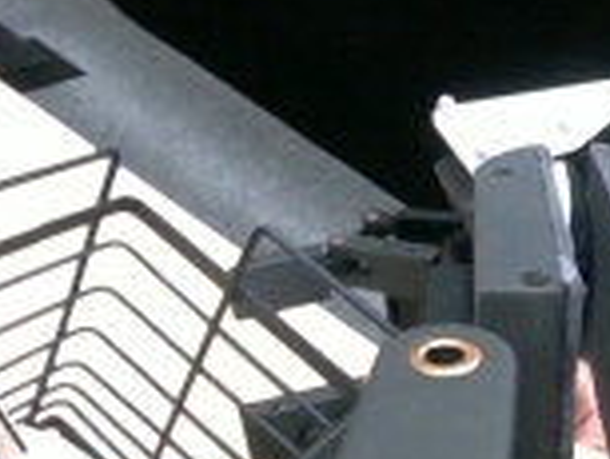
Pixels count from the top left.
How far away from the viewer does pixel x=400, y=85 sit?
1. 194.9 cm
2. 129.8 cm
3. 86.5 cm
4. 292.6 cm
2. 129.8 cm
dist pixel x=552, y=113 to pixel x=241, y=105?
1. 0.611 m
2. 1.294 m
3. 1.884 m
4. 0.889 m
2. 1.294 m
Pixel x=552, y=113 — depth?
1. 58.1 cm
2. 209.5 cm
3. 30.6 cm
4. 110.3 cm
3. 30.6 cm
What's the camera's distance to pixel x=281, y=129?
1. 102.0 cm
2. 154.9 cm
2. 154.9 cm
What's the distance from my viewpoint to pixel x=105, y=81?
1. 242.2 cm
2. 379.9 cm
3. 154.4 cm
3. 154.4 cm
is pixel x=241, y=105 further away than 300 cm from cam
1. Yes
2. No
2. No
